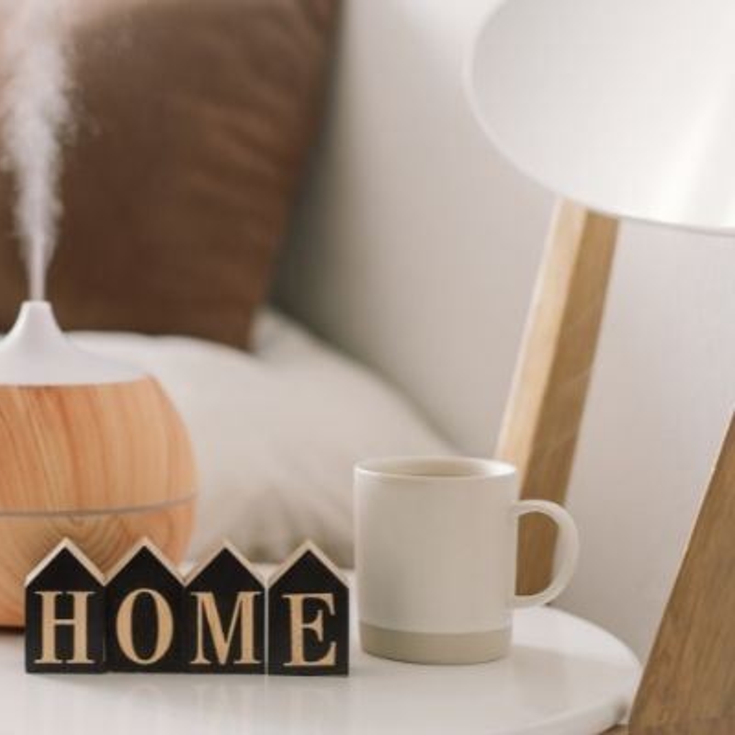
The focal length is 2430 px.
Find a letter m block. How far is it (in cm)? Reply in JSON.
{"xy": [225, 616], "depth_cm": 115.1}
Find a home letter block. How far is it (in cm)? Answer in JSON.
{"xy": [307, 616], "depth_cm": 115.1}
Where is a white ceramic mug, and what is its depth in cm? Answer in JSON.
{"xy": [445, 557], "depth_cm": 115.3}
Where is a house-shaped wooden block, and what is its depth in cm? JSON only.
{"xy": [65, 612], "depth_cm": 115.4}
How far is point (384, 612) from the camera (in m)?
1.18
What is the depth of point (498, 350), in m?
1.59
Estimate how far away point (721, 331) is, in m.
1.34
